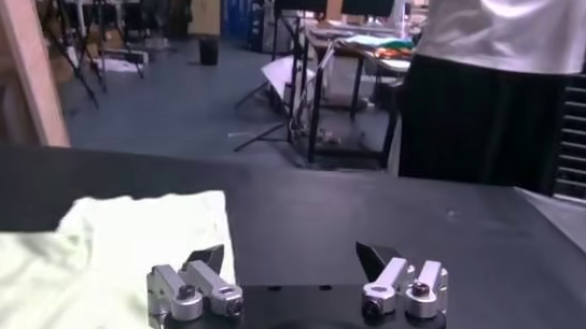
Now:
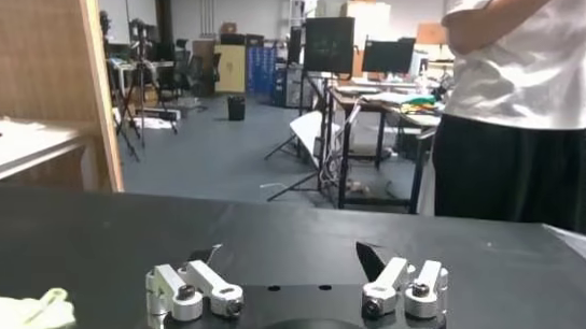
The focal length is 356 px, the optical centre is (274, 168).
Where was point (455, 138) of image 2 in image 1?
[426, 82]
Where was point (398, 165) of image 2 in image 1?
[373, 115]
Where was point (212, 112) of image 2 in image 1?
[183, 55]
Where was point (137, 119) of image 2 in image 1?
[98, 61]
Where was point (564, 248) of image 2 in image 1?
[538, 217]
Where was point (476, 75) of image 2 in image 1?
[455, 5]
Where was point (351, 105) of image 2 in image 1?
[324, 49]
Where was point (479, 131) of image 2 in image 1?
[453, 75]
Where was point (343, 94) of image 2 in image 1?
[317, 36]
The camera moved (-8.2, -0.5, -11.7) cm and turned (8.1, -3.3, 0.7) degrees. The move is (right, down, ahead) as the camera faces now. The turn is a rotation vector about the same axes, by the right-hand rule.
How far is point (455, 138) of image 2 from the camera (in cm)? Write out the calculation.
Same point in image 1: (426, 82)
Lens distortion: small
Without the rotation = (426, 82) rotated by (-8.1, 3.3, -0.7) degrees = (446, 130)
Shift in x = 446 - 455 = -9 px, too small to triangulate
Depth ≈ 85.4 cm
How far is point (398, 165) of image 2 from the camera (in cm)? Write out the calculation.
Same point in image 1: (373, 115)
Lens distortion: small
Without the rotation = (373, 115) rotated by (-8.1, 3.3, -0.7) degrees = (394, 164)
Shift in x = 394 - 398 = -4 px, too small to triangulate
Depth ≈ 349.6 cm
